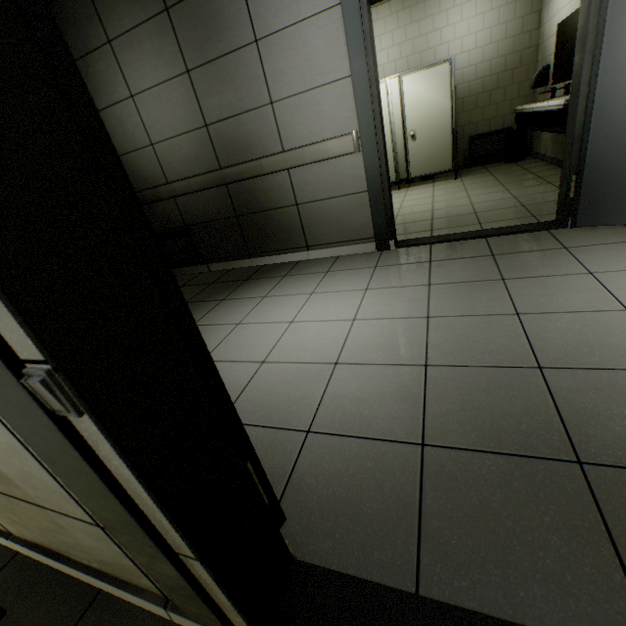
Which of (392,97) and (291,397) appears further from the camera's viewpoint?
(392,97)

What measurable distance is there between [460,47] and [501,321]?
6.95 m

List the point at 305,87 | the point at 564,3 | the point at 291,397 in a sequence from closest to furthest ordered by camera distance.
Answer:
the point at 291,397
the point at 305,87
the point at 564,3

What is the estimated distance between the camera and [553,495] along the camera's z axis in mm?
990

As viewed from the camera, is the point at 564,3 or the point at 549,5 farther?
the point at 549,5

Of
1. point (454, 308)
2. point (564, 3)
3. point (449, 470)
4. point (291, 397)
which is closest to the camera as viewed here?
point (449, 470)

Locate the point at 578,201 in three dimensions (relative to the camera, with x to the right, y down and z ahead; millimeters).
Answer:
(2249, -948, 2650)

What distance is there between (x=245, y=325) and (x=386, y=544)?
190cm

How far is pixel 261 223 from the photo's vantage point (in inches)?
148

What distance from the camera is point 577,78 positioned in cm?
237

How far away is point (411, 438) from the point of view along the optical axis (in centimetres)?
129

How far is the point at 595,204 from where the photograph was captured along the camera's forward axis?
256 centimetres

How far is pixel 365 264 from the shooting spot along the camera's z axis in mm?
3184

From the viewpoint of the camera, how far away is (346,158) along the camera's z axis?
3115mm

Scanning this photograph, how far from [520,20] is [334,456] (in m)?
8.19

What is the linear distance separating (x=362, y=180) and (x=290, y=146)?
830 millimetres

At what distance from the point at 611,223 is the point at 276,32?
3.29m

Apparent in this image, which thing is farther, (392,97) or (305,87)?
(392,97)

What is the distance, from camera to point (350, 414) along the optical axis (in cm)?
148

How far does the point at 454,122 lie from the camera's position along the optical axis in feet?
18.8

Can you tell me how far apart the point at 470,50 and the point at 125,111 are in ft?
21.0

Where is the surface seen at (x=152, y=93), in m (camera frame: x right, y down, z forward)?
(-1.75, -2.39, 3.41)

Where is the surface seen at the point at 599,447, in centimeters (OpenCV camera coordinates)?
(99, 47, 109)
